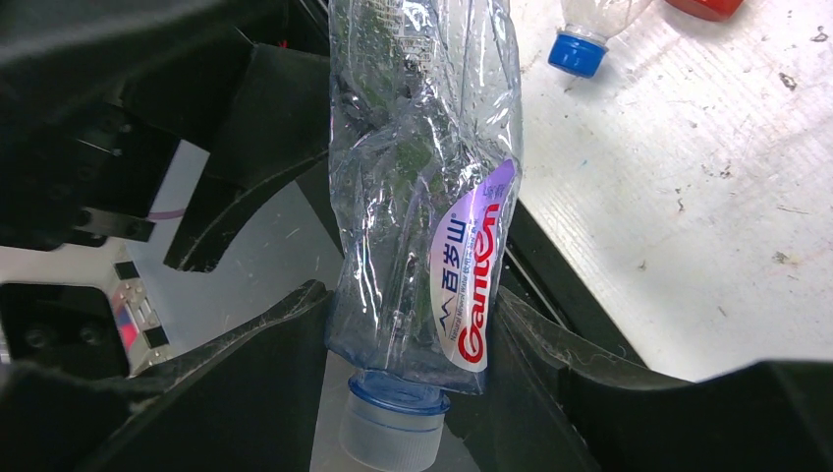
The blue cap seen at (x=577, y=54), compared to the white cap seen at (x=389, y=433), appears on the right side in the image.
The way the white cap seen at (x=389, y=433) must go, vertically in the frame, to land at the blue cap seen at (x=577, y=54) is up.
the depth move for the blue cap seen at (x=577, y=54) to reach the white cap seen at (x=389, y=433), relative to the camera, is closer
